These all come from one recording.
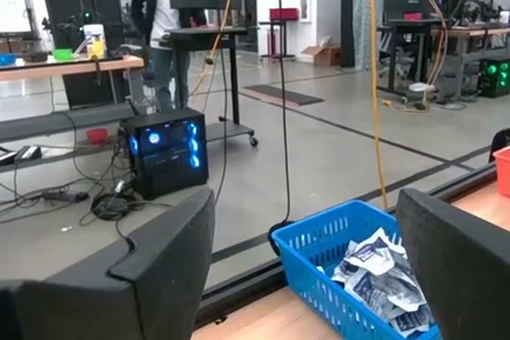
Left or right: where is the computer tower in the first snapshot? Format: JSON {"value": "left"}
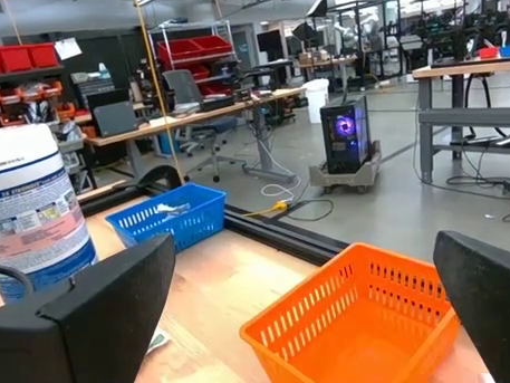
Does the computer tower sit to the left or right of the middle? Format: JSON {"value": "right"}
